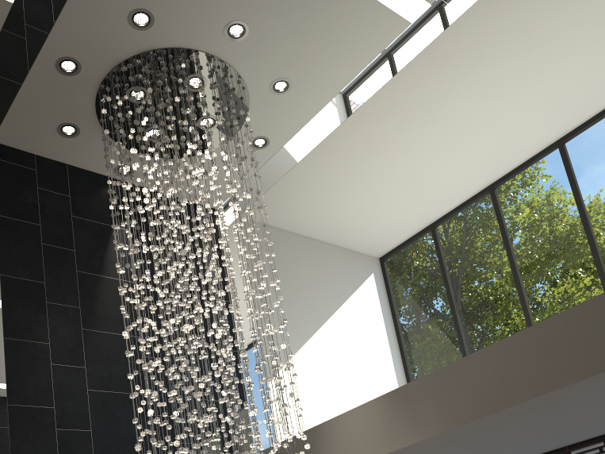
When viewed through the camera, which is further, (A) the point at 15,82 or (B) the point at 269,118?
(B) the point at 269,118

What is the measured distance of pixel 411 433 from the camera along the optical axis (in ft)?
17.6

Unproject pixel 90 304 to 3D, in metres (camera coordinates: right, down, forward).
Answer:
(-1.86, 0.66, 6.03)

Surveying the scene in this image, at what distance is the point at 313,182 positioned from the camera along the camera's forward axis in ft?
25.1

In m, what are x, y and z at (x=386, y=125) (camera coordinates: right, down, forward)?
(0.80, -0.92, 7.09)

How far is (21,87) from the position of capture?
5.87 m

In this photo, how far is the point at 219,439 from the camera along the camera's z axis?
4.24 m

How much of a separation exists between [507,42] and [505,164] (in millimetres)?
1840

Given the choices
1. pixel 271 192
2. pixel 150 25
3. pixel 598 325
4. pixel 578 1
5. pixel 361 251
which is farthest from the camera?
pixel 361 251

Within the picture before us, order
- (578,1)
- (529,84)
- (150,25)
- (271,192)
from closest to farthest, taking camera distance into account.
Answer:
(150,25), (578,1), (529,84), (271,192)

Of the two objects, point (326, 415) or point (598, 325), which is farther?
point (326, 415)

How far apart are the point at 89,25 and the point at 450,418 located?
394 cm

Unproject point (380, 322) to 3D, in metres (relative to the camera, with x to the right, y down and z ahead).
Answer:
(1.00, 1.18, 8.70)

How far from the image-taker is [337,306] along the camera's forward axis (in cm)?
828

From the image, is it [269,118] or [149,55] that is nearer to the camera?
[149,55]

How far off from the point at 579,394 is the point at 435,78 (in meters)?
3.17

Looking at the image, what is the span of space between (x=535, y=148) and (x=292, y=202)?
266cm

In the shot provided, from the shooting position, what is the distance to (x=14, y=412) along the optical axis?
5.06 metres

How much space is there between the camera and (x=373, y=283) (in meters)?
8.99

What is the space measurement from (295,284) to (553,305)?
281cm

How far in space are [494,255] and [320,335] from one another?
2.17 metres

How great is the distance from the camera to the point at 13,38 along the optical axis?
5.49 m

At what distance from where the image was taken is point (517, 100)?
7.13 meters
